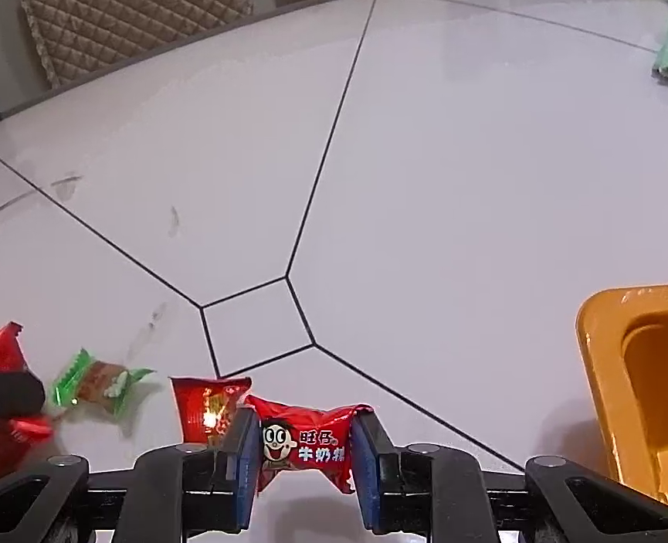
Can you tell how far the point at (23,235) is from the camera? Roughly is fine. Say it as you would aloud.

three hundred forty-six millimetres

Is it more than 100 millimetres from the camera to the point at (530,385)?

yep

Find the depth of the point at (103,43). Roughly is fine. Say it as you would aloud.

nine hundred ninety-three millimetres

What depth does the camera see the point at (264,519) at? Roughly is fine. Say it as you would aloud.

two hundred millimetres

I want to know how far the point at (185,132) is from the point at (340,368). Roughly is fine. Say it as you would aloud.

two hundred thirty-four millimetres

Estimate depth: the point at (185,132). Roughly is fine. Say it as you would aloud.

three hundred ninety-five millimetres

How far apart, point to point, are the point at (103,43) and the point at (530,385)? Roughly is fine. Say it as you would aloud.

one thousand fifty-one millimetres

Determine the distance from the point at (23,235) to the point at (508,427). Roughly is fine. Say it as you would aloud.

three hundred seventeen millimetres

